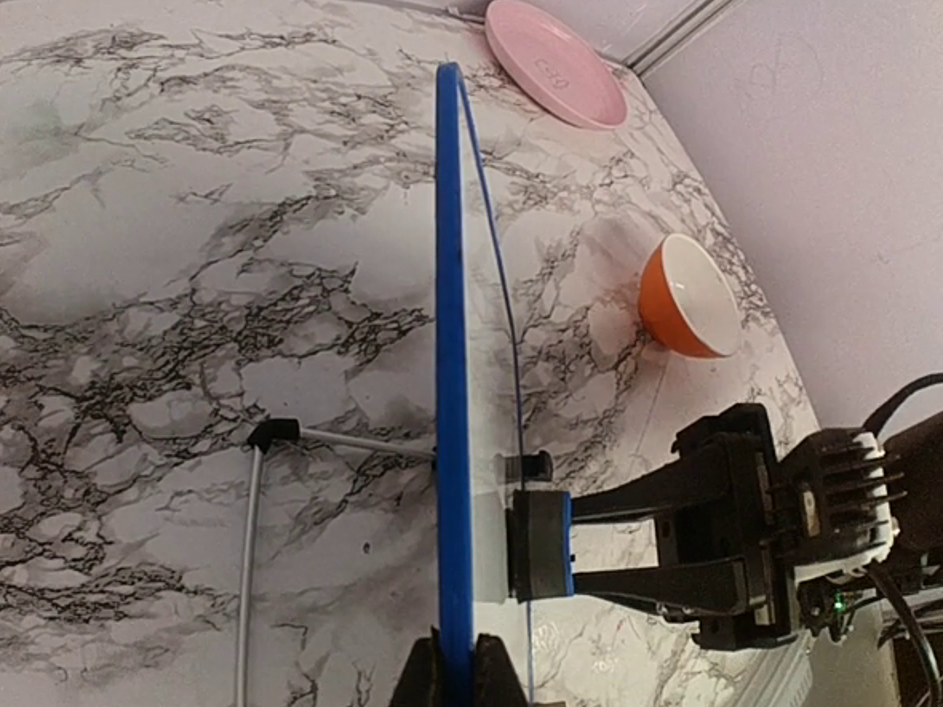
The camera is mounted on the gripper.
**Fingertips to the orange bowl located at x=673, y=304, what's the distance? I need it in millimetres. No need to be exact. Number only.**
363

